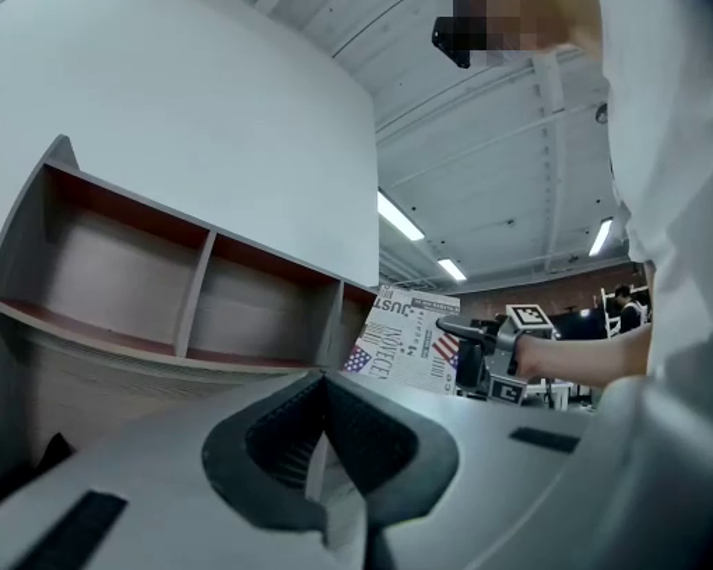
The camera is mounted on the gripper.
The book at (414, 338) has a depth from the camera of 0.37 meters.
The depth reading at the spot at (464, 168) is 2.08 meters.
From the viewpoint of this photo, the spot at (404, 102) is 1.40 meters away.
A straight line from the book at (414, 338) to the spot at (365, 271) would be 0.48 meters long.
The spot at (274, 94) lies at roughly 0.58 meters from the camera.
